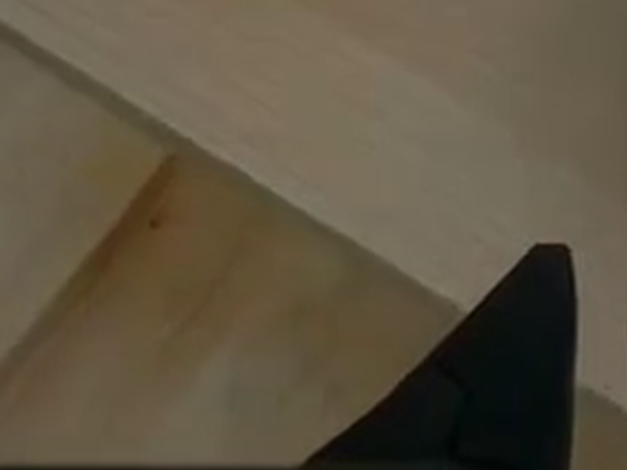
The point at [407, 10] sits 15.4cm from the camera.
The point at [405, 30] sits 15.3cm from the camera.
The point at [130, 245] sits 29.1cm from the camera.
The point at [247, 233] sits 29.6cm from the camera.
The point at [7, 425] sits 27.4cm from the camera.
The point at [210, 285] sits 29.0cm from the camera.
